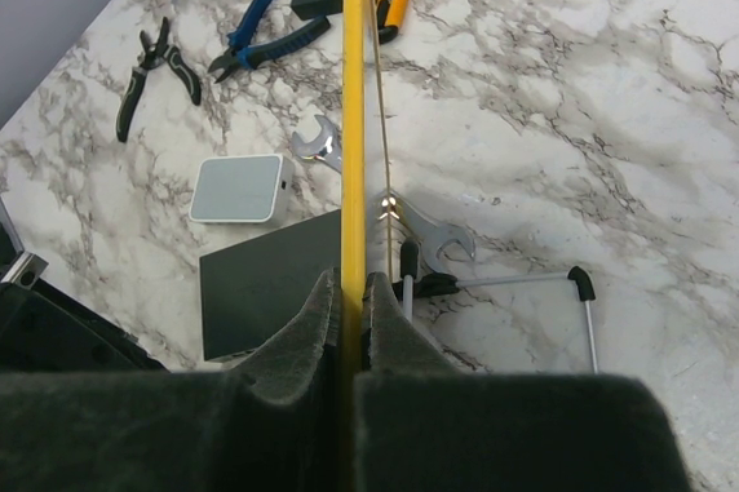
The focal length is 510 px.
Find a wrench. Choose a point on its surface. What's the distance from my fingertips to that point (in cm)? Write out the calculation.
Where the fingertips would meet: pixel (361, 283), depth ≈ 14.9 cm
Wrench: pixel (323, 149), depth ≈ 49.1 cm
Ahead = object depth - fingertip depth = 49.1 - 14.9 = 34.2 cm
Right of the fingertips ≈ -5.0 cm
Down from the fingertips ≈ -8.5 cm
Total distance = sqrt(ahead^2 + right^2 + down^2) = sqrt(34.2^2 + (-5.0)^2 + (-8.5)^2) = 35.6 cm
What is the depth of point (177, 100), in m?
0.605
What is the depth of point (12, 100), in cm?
76.7
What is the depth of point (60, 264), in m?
0.601
